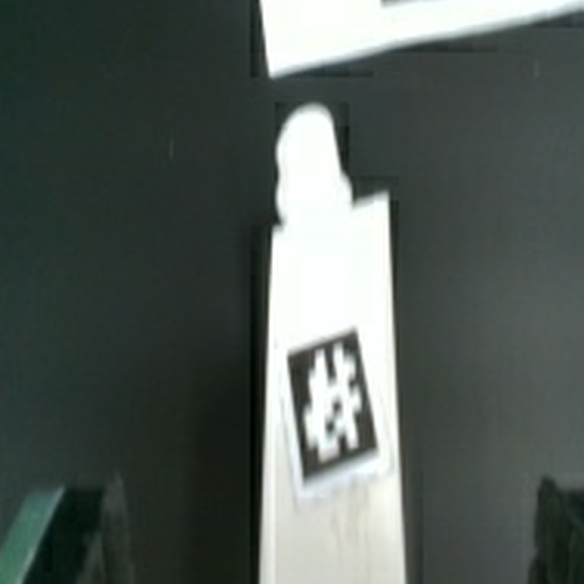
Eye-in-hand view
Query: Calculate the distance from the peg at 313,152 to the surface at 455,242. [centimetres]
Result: Approx. 6.2 centimetres
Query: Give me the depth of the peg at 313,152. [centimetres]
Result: Approx. 15.6 centimetres
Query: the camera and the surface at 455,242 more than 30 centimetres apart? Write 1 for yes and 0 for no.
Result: 0
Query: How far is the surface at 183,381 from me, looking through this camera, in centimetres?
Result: Approx. 16.4 centimetres
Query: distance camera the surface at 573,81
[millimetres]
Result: Approx. 204 millimetres
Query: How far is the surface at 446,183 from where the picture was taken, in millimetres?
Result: Approx. 188 millimetres
